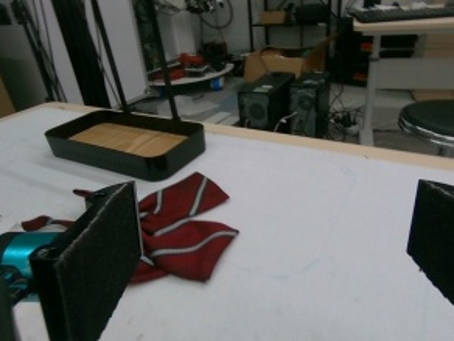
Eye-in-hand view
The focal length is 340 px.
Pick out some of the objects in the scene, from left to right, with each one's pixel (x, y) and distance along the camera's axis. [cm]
black rectangular tray: [159, 168]; 35.8 cm
red striped cloth: [174, 243]; 26.5 cm
black computer tower: [265, 101]; 161.1 cm
cardboard box: [266, 17]; 300.5 cm
cardboard box: [297, 61]; 244.0 cm
black computer tower: [310, 94]; 169.9 cm

